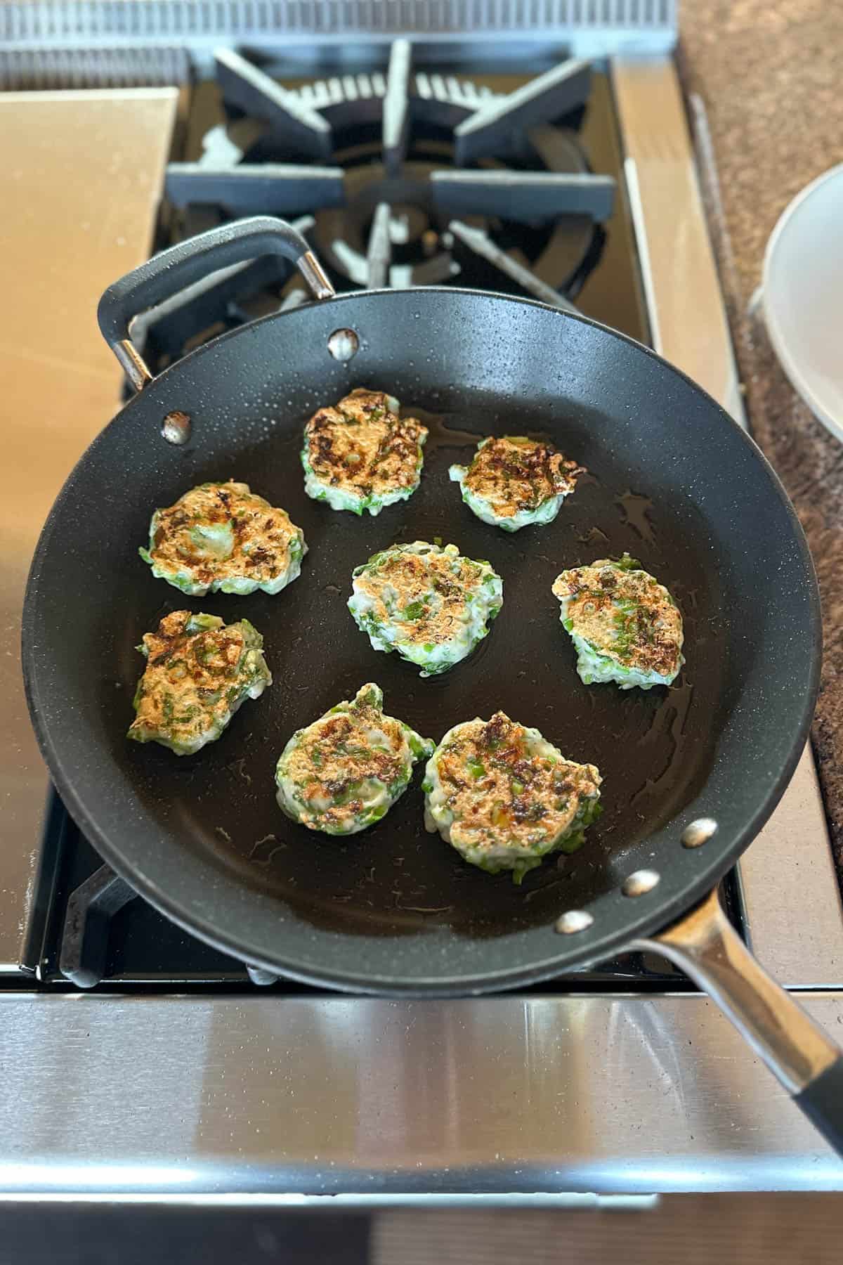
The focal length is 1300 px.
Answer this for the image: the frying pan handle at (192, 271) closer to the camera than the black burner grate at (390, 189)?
yes
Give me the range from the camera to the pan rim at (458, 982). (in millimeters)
It's roughly 471 mm from the lens.
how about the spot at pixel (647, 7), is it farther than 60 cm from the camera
yes
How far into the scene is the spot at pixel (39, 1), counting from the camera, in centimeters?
Its depth is about 77.9 cm.
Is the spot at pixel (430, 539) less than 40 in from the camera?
yes
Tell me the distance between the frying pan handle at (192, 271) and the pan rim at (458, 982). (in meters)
Estimated: 0.344 m.
